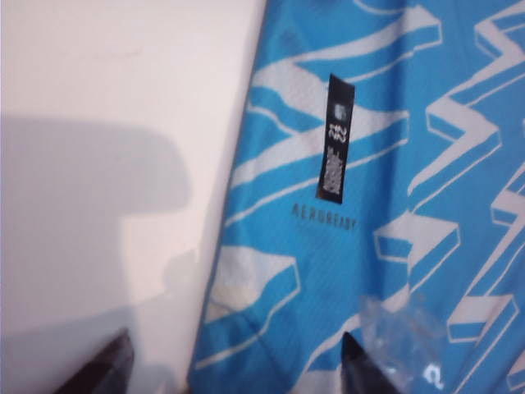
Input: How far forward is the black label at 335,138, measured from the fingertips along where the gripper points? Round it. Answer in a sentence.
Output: Along the tool axis, the black label at 335,138 sits beyond the tool tip by 0.08m.
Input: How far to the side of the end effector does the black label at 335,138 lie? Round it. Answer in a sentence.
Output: The side offset from the fingertips to the black label at 335,138 works out to 0.03m to the right.
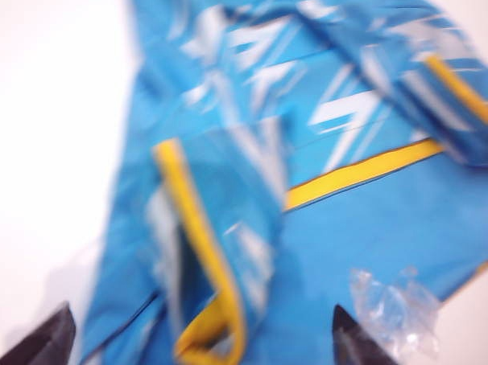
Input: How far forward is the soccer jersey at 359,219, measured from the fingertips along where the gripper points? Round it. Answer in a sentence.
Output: Along the tool axis, the soccer jersey at 359,219 sits beyond the tool tip by 0.17m.
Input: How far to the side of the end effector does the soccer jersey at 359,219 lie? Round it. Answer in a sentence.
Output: The side offset from the fingertips to the soccer jersey at 359,219 works out to 0.10m to the right.
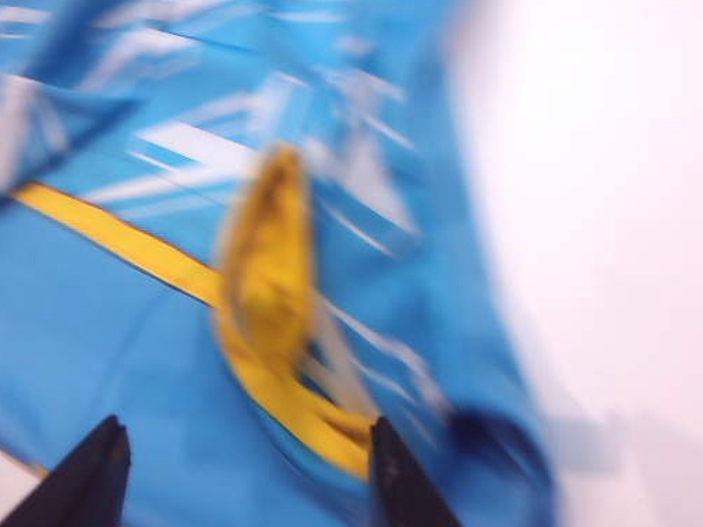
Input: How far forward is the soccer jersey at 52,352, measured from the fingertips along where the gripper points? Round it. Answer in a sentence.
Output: Along the tool axis, the soccer jersey at 52,352 sits beyond the tool tip by 0.17m.
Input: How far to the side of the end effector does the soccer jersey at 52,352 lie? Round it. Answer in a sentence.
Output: The side offset from the fingertips to the soccer jersey at 52,352 works out to 0.12m to the left.
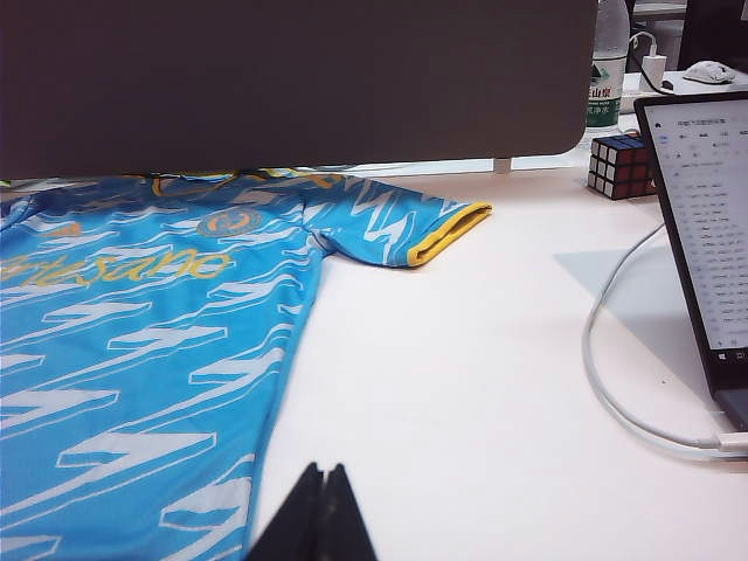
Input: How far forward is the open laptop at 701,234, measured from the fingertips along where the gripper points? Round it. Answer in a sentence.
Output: Along the tool axis, the open laptop at 701,234 sits beyond the tool tip by 0.26m.
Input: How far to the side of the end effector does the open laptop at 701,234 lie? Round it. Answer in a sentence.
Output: The side offset from the fingertips to the open laptop at 701,234 works out to 0.22m to the right.
